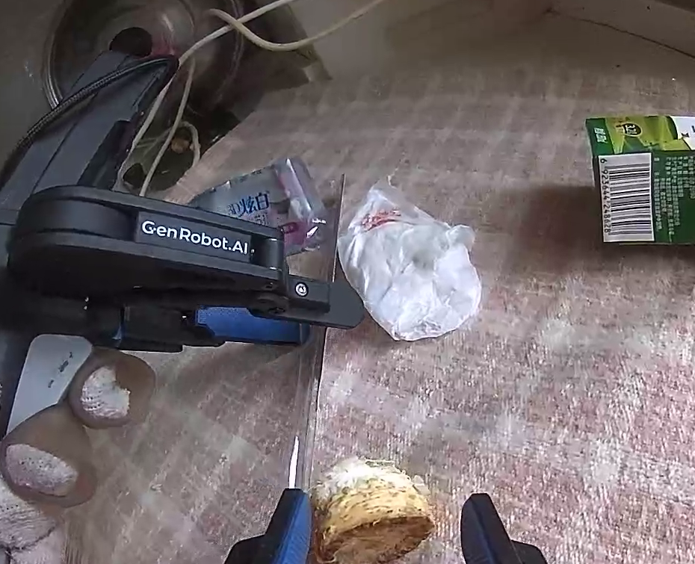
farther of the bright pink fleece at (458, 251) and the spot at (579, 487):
No bright pink fleece in view
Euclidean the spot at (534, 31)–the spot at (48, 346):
19.5 inches
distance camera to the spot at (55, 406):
4.8 inches
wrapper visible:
YES
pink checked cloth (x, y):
(673, 423)
